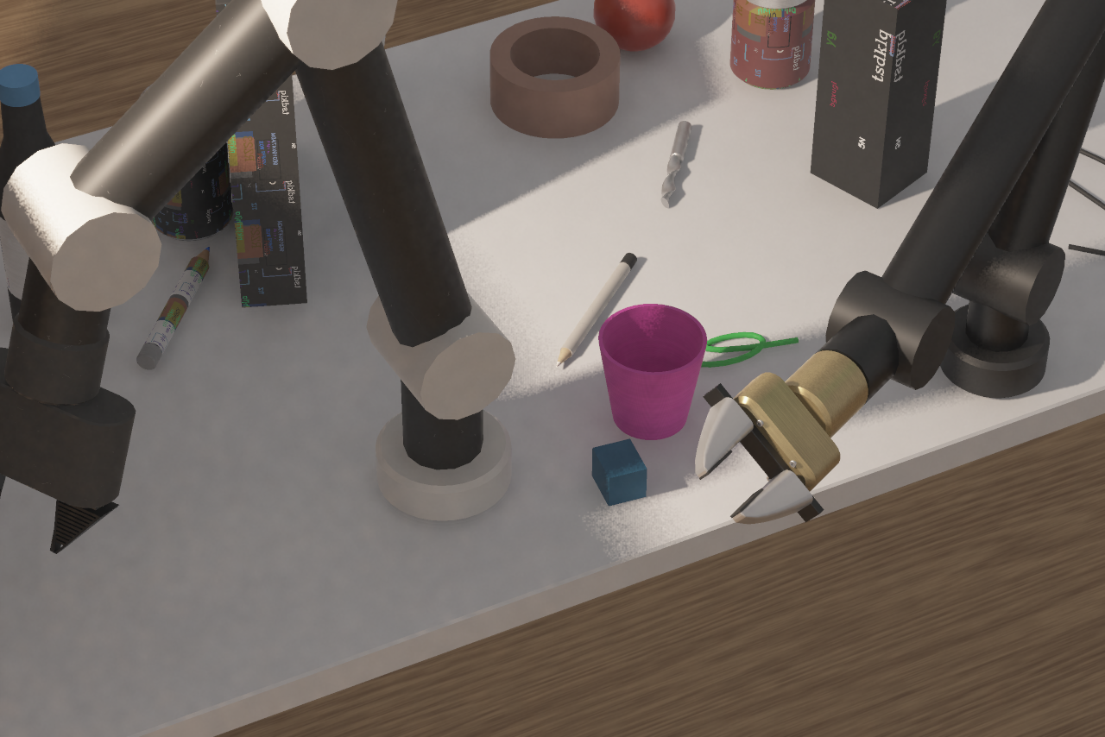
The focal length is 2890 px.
Measured in 3D, the distance from the surface at (677, 301) to the pen at (596, 307) is 0.07 metres.
Of the surface at (217, 28) and the block at (619, 472), nearest the camera position is the surface at (217, 28).
Of the two, the surface at (798, 412) and the pen at (596, 307), the one nearest the camera is the surface at (798, 412).
Seen from the camera, the surface at (592, 305) lies at a depth of 2.25 metres.
The estimated depth of the surface at (754, 53) from the camera is 2.45 metres.
Taking depth into account, the surface at (217, 28) and the block at (619, 472) are 0.49 metres apart.
